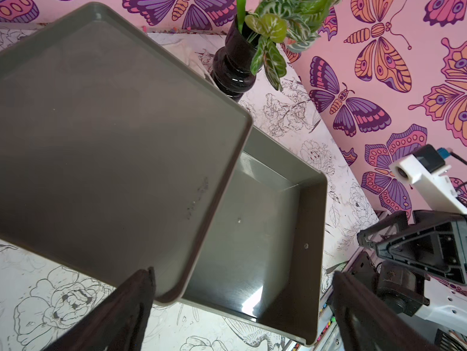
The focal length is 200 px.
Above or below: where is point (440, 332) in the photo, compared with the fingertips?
below
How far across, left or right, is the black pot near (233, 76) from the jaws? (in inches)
left by 1.0 in
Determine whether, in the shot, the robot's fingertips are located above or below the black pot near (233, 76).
below
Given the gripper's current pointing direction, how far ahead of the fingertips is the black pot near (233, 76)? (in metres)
about 0.404 m
